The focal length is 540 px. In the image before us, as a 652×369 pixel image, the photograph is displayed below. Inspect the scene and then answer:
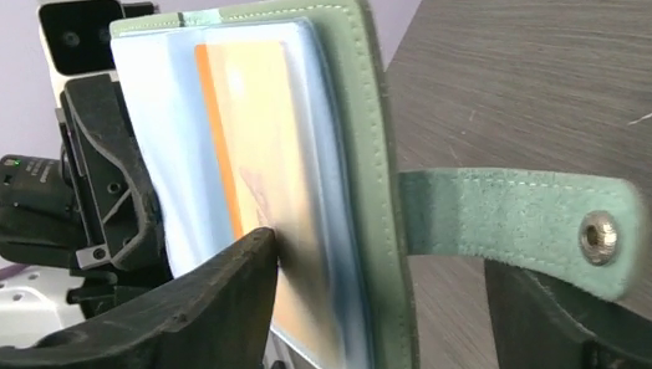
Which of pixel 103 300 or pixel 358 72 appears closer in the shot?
pixel 358 72

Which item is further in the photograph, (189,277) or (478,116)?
(478,116)

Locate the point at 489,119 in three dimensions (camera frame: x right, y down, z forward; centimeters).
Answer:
(14.3, -5.7, 45.6)

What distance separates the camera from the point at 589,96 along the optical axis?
1.184ft

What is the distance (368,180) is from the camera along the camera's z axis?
0.114 m

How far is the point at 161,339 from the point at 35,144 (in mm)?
710

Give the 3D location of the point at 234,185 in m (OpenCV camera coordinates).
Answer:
(-0.026, 0.000, 0.162)

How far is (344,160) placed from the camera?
11.6 centimetres

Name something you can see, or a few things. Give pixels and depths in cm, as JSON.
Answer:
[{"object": "orange credit card", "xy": [265, 163], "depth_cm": 14.0}]

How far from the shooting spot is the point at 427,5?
665mm

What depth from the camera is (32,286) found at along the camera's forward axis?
0.392 m

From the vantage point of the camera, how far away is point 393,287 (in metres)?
0.119

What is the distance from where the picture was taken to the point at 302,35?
0.110 m

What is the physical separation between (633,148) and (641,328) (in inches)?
10.95

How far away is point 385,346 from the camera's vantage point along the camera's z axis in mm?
128

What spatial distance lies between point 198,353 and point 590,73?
36.3 centimetres

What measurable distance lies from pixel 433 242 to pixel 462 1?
0.530 m

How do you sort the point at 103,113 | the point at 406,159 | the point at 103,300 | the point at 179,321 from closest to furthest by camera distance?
the point at 179,321 < the point at 103,113 < the point at 103,300 < the point at 406,159
